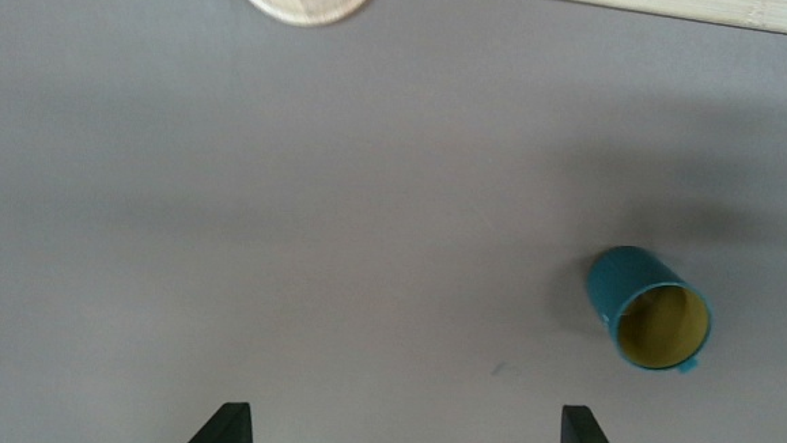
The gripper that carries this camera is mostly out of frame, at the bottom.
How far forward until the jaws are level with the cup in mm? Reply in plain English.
About 341mm, forward only.
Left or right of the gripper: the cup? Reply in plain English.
For the cup, it's right.
